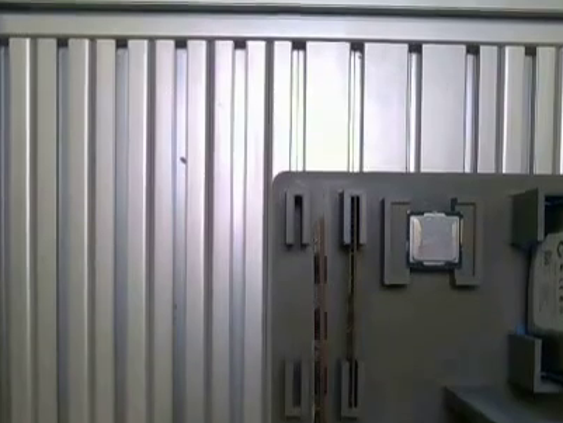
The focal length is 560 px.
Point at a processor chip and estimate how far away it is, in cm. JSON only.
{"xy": [435, 232], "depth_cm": 35.7}
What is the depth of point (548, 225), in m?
0.341
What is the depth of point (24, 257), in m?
0.371
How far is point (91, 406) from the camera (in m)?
0.376
